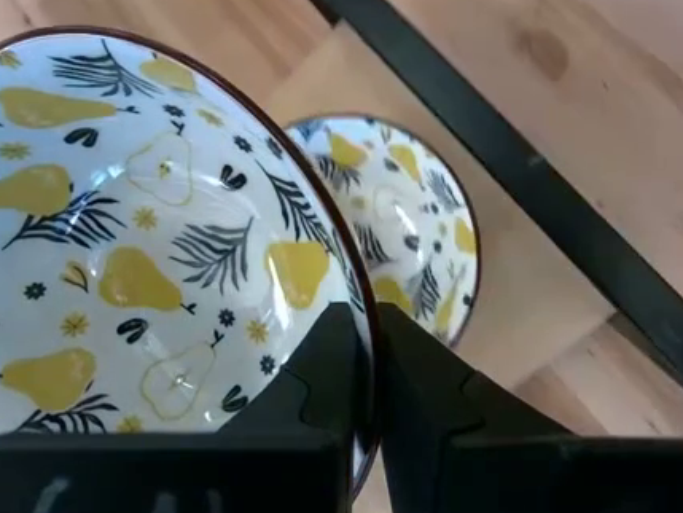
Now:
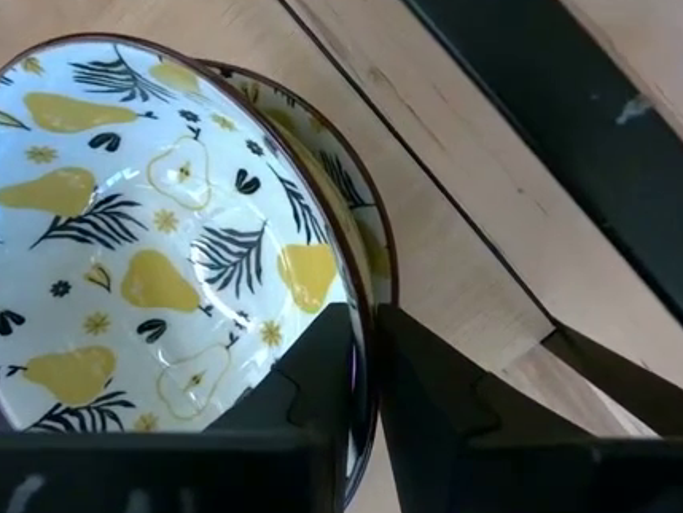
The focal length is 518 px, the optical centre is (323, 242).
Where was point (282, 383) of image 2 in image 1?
on the gripper
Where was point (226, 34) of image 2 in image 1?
[358, 107]
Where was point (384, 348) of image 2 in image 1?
on the gripper
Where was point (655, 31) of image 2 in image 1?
out of view
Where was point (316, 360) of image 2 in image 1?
on the gripper
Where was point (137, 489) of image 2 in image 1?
on the gripper
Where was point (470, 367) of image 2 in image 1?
on the gripper
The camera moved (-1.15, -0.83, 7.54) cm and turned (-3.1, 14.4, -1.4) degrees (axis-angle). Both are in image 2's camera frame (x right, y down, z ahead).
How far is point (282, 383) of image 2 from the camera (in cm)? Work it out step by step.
Same point in image 1: it moves with the camera, so can't triangulate
Depth by eye ≈ 6.9 cm
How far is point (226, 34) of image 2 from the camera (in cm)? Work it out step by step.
Same point in image 1: (358, 107)
Lens distortion: small
Corrected for the turn = (358, 107) rotated by (3.1, -14.4, 1.4) degrees = (230, 74)
Parallax in y = 74 − 34 = 40 px
Pixels from centre = 74 − 242 = -168 px
Depth = (focal length × move down − pixels from centre × move ahead) / parallax = (518 × (-0.83) − (-168) × 7.54) / 40 = (-429.94 − (-1266.72)) / 40 = 836.78 / 40 = 20.9 cm
